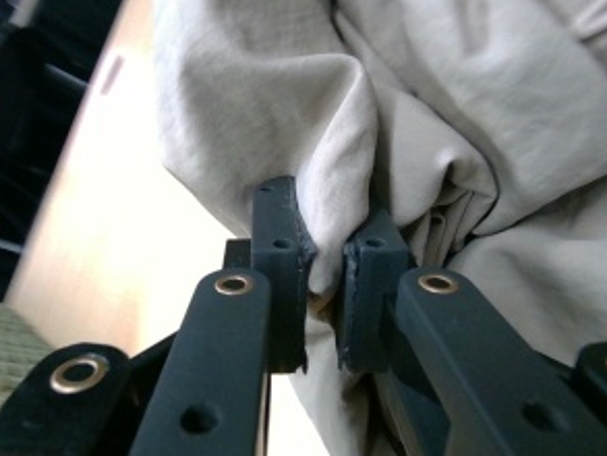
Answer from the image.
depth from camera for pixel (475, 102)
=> 9.9 cm
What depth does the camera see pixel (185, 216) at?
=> 22.9 cm
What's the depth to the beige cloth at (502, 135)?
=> 9.8 cm
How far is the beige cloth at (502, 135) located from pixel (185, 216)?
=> 16.7 cm
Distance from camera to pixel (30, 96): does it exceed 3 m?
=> no
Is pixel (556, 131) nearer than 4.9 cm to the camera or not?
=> no
